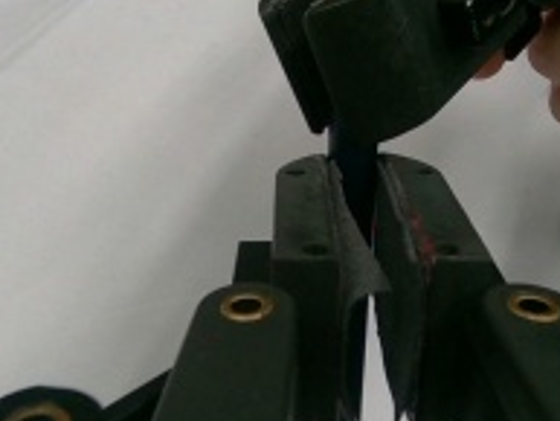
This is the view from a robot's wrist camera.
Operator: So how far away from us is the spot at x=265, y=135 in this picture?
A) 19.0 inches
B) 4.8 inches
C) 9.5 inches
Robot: C
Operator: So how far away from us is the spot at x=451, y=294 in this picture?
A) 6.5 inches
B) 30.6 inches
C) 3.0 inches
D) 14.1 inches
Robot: C
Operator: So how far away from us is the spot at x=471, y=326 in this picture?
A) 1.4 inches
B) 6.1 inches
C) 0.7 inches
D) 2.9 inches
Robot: D
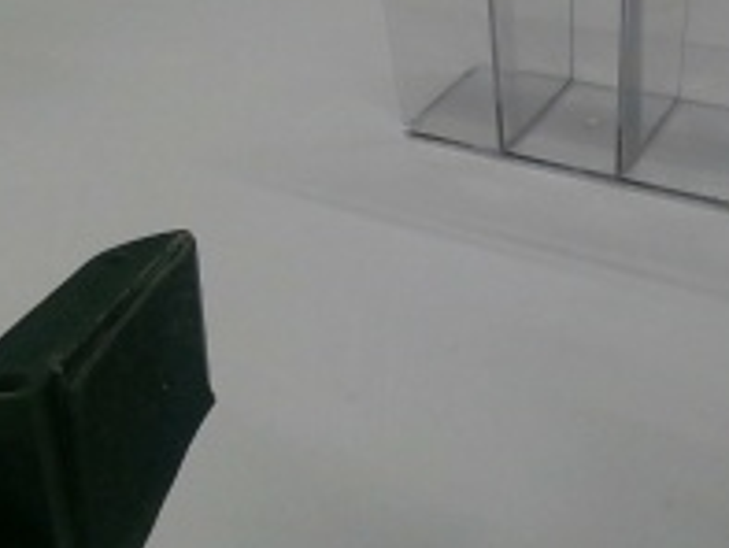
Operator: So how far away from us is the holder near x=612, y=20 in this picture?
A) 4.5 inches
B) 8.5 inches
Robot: B
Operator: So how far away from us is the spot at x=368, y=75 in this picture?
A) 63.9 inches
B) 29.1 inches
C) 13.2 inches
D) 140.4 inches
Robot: C
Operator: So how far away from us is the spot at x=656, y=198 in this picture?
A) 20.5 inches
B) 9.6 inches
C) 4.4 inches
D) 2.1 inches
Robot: B
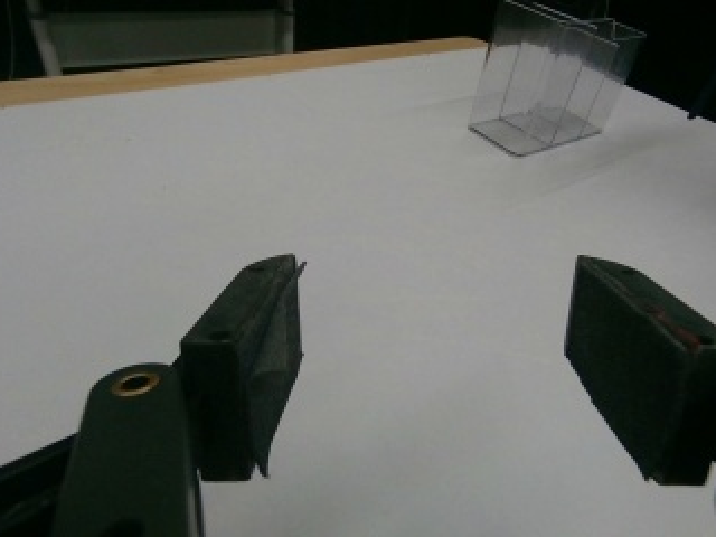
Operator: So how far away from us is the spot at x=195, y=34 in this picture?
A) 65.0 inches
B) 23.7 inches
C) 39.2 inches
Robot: A
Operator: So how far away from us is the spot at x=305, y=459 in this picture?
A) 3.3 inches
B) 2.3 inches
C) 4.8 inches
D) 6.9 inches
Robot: D
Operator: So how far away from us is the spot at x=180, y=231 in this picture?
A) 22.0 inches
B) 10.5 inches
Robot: B
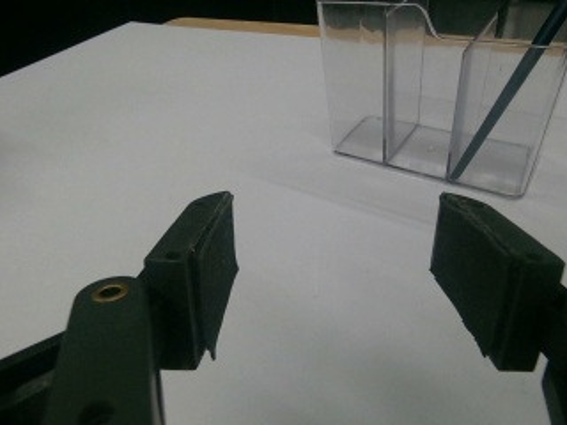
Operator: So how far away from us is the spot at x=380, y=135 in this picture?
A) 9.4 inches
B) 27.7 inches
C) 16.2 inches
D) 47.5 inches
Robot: A
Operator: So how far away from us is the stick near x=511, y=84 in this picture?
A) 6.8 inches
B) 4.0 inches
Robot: A
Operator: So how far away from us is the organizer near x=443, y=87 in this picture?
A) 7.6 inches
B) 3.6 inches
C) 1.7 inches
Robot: A
